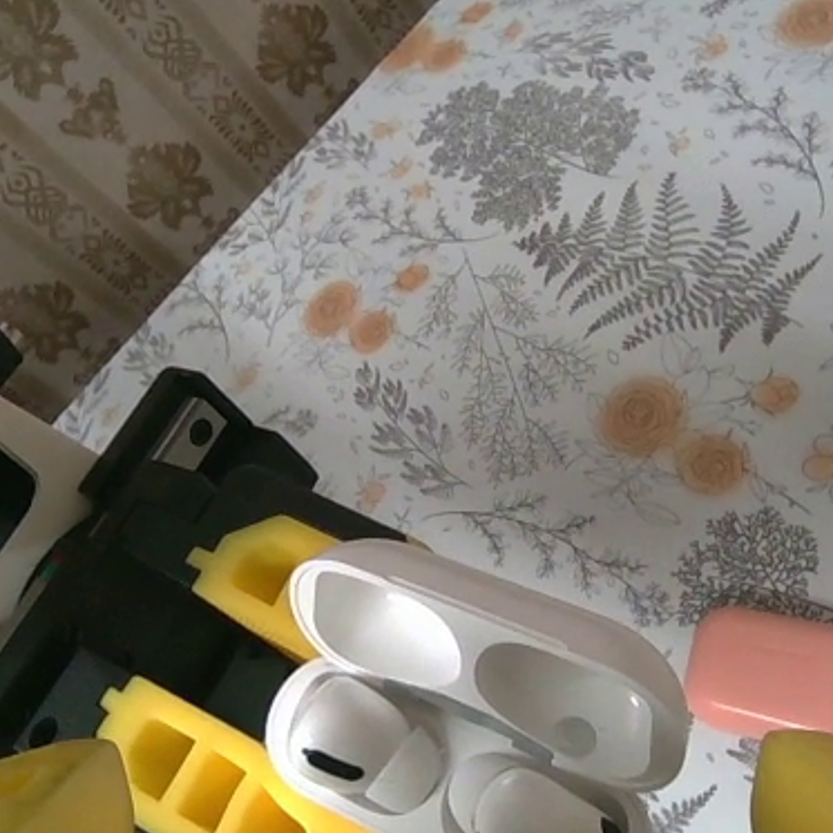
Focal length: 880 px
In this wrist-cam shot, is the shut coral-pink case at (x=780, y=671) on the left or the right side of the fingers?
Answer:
right
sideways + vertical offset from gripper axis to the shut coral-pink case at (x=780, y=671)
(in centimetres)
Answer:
12.0cm right, then 12.5cm down
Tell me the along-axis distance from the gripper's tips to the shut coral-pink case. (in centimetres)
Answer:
roughly 16.6cm
